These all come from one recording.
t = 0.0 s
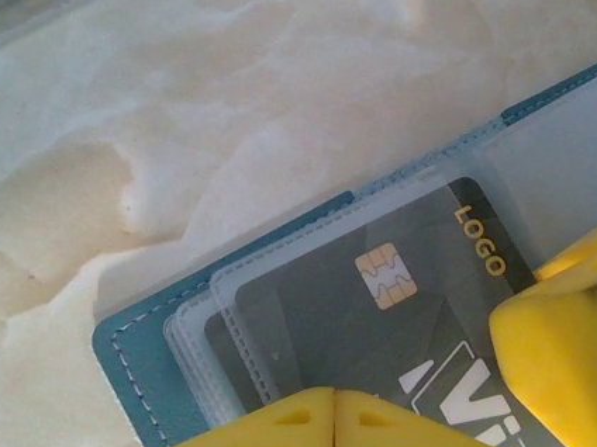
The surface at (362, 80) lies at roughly 0.13 m from the camera.
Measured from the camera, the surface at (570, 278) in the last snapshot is 0.08 m away.
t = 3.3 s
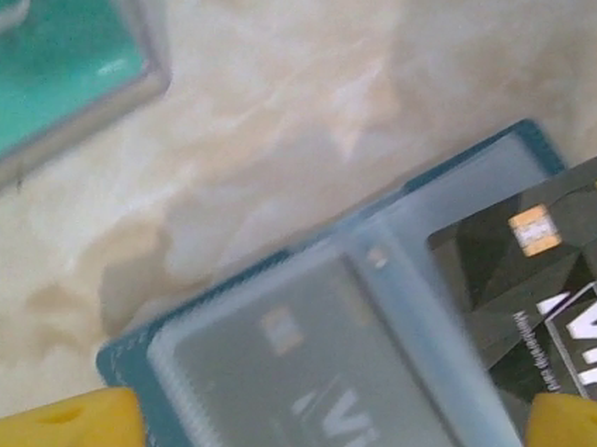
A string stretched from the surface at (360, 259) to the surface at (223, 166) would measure 0.05 m.
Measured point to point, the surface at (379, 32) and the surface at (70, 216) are 0.12 m apart.
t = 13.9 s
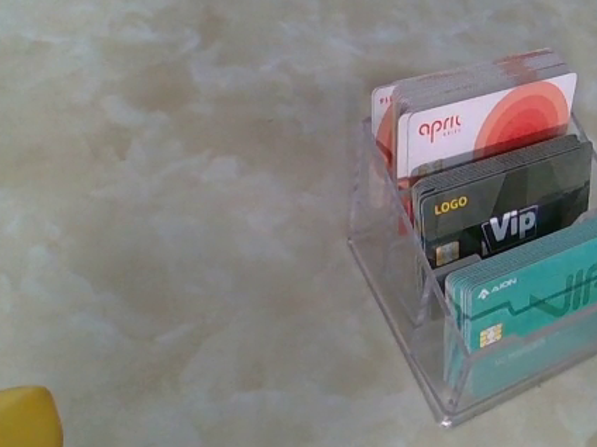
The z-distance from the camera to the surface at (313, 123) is 0.30 m.
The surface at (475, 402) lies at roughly 0.22 m from the camera.
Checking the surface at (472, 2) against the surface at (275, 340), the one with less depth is the surface at (275, 340).
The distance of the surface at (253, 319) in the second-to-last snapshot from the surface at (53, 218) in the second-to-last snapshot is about 0.06 m.
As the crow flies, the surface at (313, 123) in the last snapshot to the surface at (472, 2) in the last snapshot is 0.16 m.
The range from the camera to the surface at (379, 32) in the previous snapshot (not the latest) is 0.20 m.
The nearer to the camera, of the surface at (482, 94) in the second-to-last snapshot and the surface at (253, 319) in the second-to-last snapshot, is the surface at (253, 319) in the second-to-last snapshot.
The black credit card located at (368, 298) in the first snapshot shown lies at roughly 0.10 m from the camera.
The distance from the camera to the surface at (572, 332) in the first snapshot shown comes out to 0.07 m.
